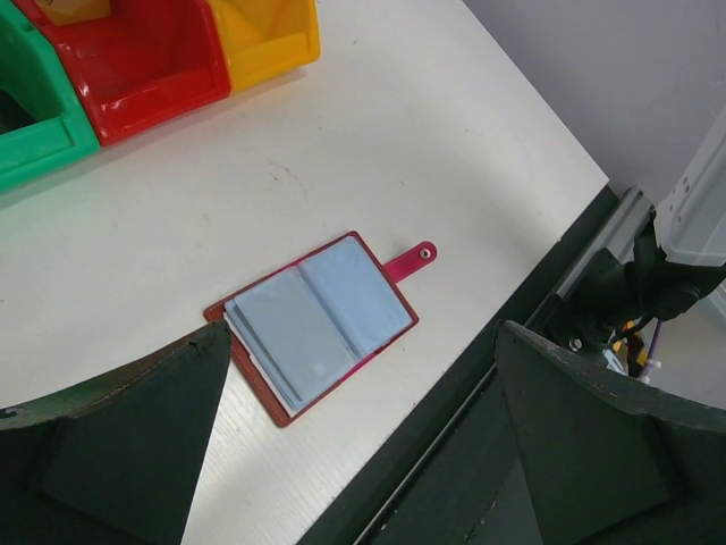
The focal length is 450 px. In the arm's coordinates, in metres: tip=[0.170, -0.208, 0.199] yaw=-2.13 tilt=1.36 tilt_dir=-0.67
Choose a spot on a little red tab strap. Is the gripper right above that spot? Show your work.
Little red tab strap: at (422, 254)
Where the gripper would land: (234, 413)
Offset right in the picture ≈ 0.153 m
Offset up in the picture ≈ 0.153 m
Picture right, in the arm's axes = (cos(yaw), sin(yaw)) = (cos(-2.13), sin(-2.13)) = (-0.531, -0.848)
Picture up, in the arm's axes = (-sin(yaw), cos(yaw)) = (0.848, -0.531)
Move = offset right × picture right + offset up × picture up = 0.153 × (-0.531, -0.848) + 0.153 × (0.848, -0.531) = (0.049, -0.211) m
Target = tip + move = (0.170, -0.208) + (0.049, -0.211) = (0.219, -0.419) m
Length of the move = √(0.049² + (-0.211)²) = 0.217 m
Lined up (within 0.02 m)? 0.217 ≥ 0.02, so no
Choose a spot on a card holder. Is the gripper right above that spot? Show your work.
Card holder: at (309, 324)
Where the gripper would land: (234, 413)
Offset right in the picture ≈ 0.048 m
Offset up in the picture ≈ 0.070 m
Picture right, in the arm's axes = (cos(yaw), sin(yaw)) = (cos(-2.13), sin(-2.13)) = (-0.531, -0.848)
Picture up, in the arm's axes = (-sin(yaw), cos(yaw)) = (0.848, -0.531)
Move = offset right × picture right + offset up × picture up = 0.048 × (-0.531, -0.848) + 0.070 × (0.848, -0.531) = (0.034, -0.078) m
Target = tip + move = (0.170, -0.208) + (0.034, -0.078) = (0.204, -0.286) m
Length of the move = √(0.034² + (-0.078)²) = 0.085 m
Lined up (within 0.02 m)? 0.085 ≥ 0.02, so no
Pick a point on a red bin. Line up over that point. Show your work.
Red bin: at (142, 61)
Where the gripper would land: (234, 413)
Offset right in the picture ≈ -0.115 m
Offset up in the picture ≈ 0.284 m
Picture right, in the arm's axes = (cos(yaw), sin(yaw)) = (cos(-2.13), sin(-2.13)) = (-0.531, -0.848)
Picture up, in the arm's axes = (-sin(yaw), cos(yaw)) = (0.848, -0.531)
Move = offset right × picture right + offset up × picture up = -0.115 × (-0.531, -0.848) + 0.284 × (0.848, -0.531) = (0.302, -0.053) m
Target = tip + move = (0.170, -0.208) + (0.302, -0.053) = (0.472, -0.261) m
Length of the move = √(0.302² + (-0.053)²) = 0.307 m
Lined up before moving (within 0.02 m)? 0.307 ≥ 0.02, so no
